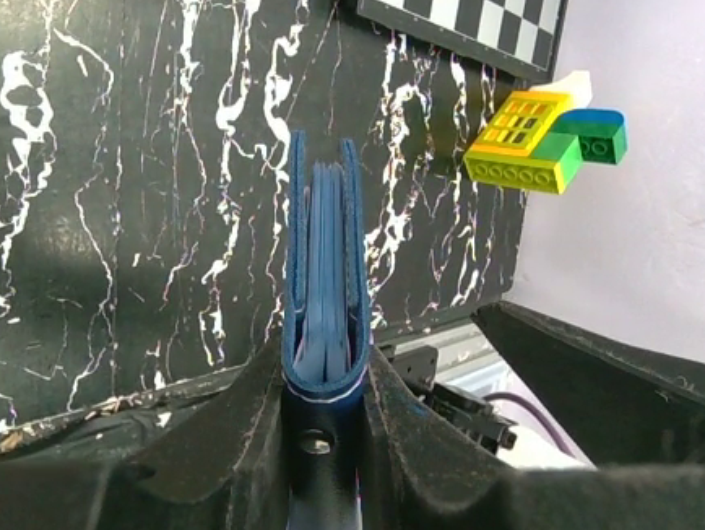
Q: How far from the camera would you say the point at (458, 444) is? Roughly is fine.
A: 9 cm
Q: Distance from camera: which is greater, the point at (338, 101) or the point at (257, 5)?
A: The point at (338, 101)
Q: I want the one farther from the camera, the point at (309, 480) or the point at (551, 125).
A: The point at (551, 125)
